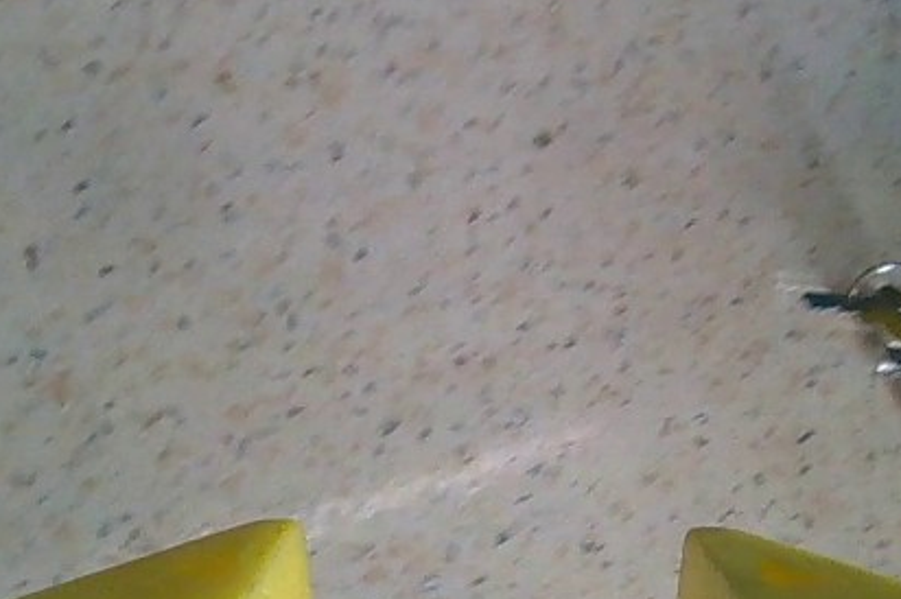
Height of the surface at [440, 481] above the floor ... 0 mm.
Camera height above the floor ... 171 mm.
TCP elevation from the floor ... 89 mm.
